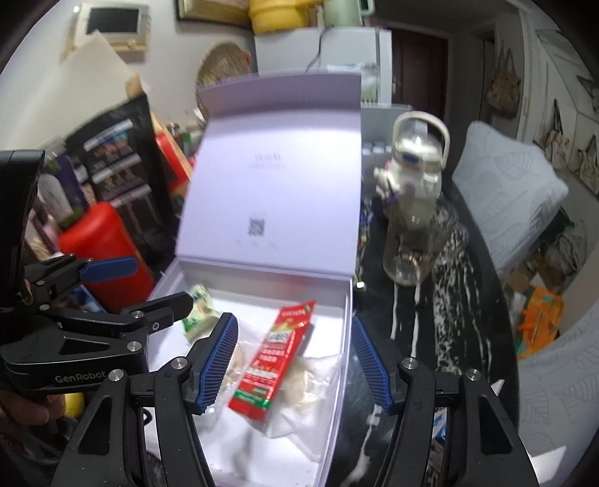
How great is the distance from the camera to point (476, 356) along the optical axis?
0.197 m

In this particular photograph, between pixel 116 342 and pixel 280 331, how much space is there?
0.569 ft

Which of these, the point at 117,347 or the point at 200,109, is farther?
the point at 200,109

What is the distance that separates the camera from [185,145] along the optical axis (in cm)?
49.2

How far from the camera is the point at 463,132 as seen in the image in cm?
209.6

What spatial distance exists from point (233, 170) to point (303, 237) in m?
0.127

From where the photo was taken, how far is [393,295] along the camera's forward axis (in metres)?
0.281

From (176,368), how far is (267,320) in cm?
19.8

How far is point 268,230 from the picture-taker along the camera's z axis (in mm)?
253

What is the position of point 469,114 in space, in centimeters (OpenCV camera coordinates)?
(218.6, -176.3, 184.3)

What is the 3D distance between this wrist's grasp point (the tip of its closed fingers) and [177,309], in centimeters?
7.7

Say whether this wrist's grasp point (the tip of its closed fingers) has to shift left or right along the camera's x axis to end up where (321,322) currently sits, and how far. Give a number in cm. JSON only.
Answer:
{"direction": "right", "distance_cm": 2.9}

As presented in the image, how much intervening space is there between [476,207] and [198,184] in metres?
0.598

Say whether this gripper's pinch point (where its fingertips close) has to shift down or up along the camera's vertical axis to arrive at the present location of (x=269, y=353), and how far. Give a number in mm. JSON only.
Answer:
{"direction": "down", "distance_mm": 60}

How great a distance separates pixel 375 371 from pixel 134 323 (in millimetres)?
113

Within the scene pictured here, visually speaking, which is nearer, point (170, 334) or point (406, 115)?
point (170, 334)

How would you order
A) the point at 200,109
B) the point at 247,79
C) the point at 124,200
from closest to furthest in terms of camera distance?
the point at 247,79 → the point at 124,200 → the point at 200,109

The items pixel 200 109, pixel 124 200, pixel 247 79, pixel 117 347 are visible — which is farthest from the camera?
pixel 200 109

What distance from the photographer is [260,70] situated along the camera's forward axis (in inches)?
26.62

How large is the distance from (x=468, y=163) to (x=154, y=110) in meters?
0.869

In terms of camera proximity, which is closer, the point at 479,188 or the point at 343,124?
the point at 343,124

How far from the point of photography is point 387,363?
76mm

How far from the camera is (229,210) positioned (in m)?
0.265

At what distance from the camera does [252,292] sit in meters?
0.284

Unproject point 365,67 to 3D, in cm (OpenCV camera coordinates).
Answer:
(16.6, -44.3, 39.1)

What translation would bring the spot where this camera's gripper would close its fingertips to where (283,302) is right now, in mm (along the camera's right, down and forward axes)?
(-15, 22, 151)

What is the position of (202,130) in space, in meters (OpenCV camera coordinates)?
(-0.236, -0.320, 0.497)
